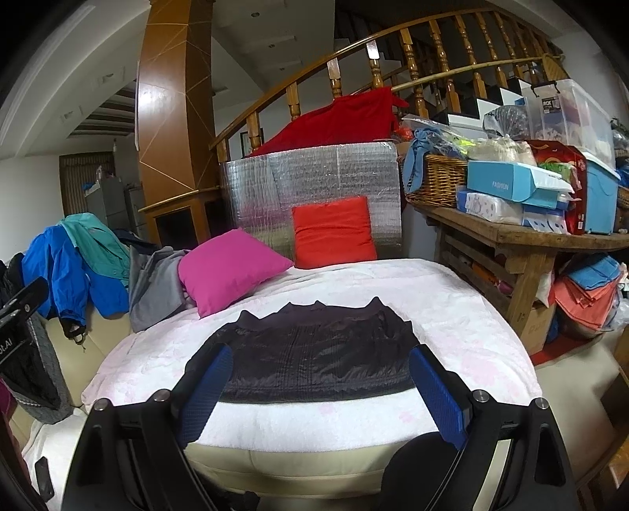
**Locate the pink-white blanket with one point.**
(452, 307)

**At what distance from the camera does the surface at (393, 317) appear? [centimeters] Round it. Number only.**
56

